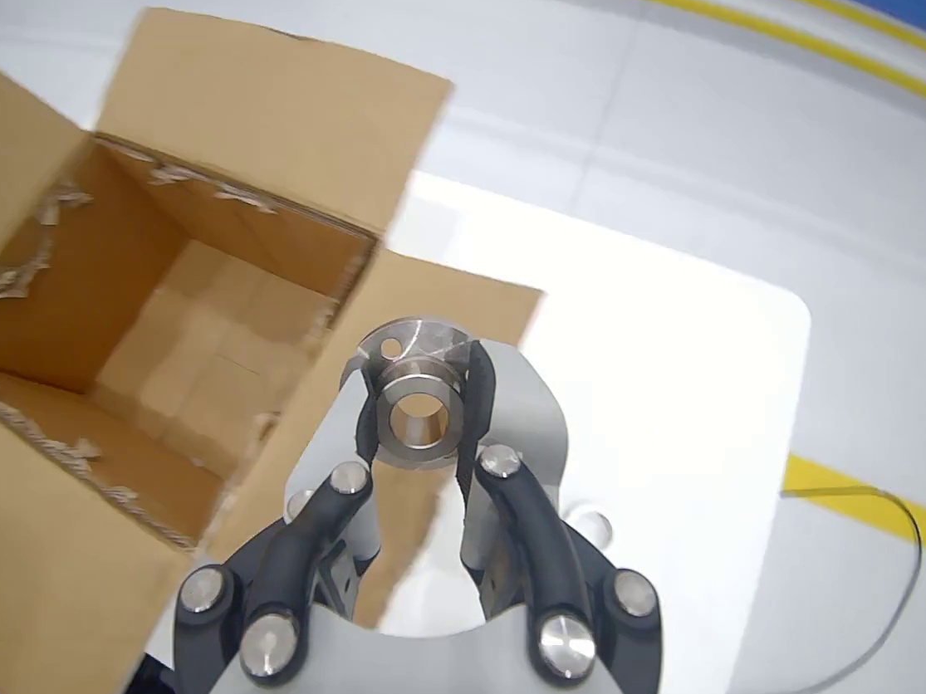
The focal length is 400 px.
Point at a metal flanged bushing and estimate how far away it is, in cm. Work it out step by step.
Position in the image: (414, 362)
Edge pixels: (396, 466), (410, 318)
Size in pixels = sqrt((410 - 396)**2 + (466 - 318)**2) = 149 px
Physical size ~ 5.2 cm
Depth = focal length * physical size / size in pixels = 400 * 5.2 / 149 = 14.0 cm
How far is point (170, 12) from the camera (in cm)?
31.7
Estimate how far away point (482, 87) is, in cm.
135.2
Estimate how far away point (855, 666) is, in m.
0.809
